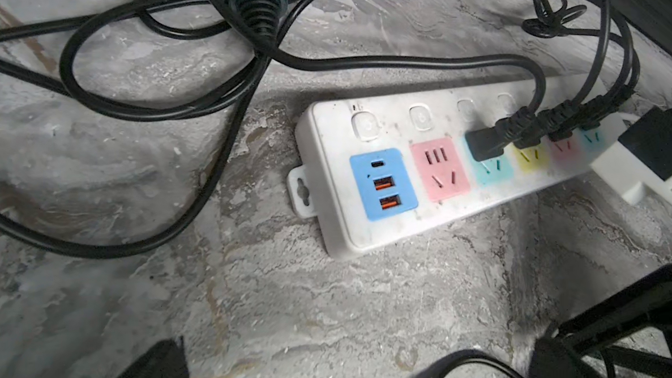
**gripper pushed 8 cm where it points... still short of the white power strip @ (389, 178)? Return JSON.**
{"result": true}

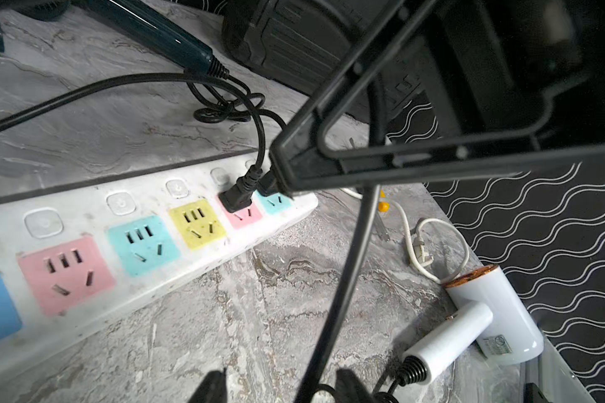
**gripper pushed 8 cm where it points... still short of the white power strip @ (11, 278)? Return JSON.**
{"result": false}

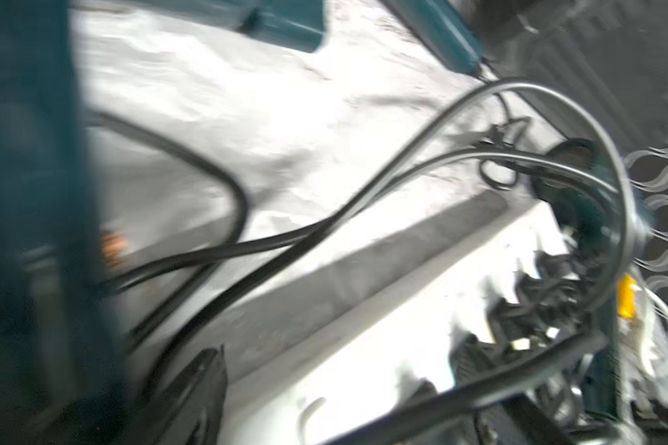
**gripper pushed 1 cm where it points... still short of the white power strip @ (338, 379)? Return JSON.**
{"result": true}

